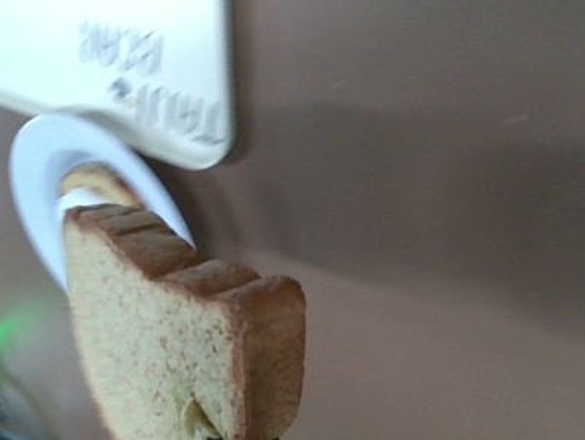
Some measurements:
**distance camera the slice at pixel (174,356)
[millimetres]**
About 153 millimetres from the camera.

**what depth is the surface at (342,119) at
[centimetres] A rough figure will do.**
About 34 centimetres.

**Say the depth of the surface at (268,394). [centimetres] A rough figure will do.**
It's about 14 centimetres away.

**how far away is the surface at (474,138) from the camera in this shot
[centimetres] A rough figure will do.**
It's about 30 centimetres away.

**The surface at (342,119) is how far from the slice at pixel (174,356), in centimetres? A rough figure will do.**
It comes to 22 centimetres.

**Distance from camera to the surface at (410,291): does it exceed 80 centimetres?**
Nope

